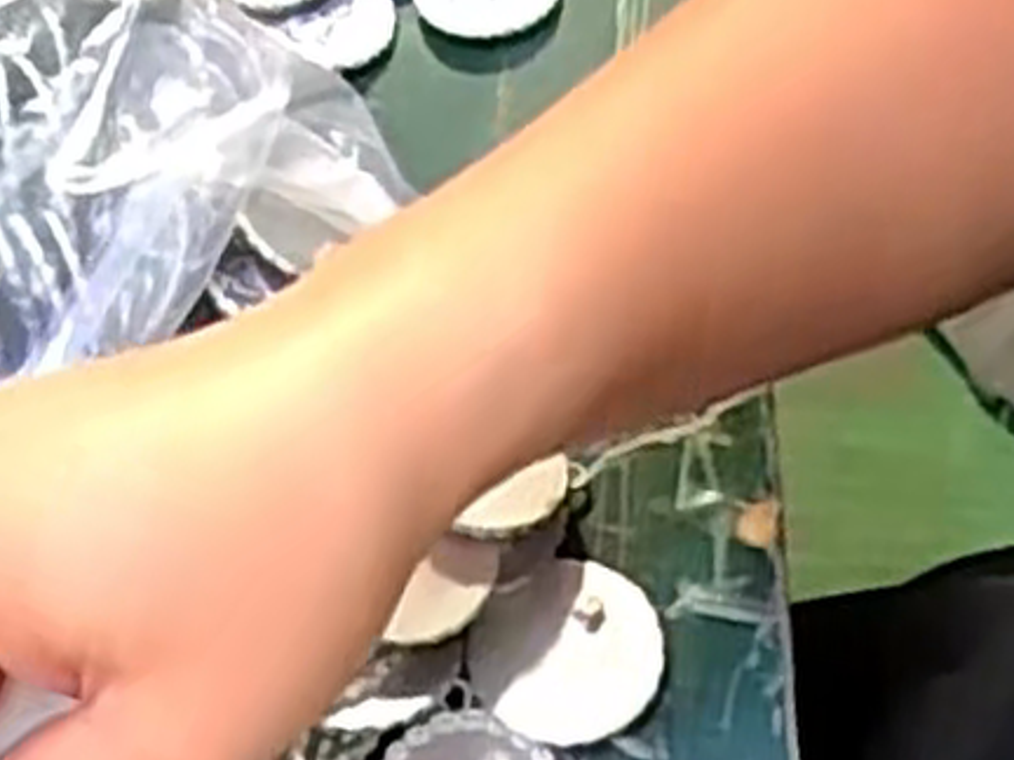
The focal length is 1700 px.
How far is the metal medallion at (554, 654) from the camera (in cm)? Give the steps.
Edge pixels: (465, 654), (666, 654)
Real span ≈ 3.9 cm
Apparent span = 666 - 465 = 201 px
Depth = focal length · real span / apparent span = 1700 · 3.9 / 201 = 33.0 cm
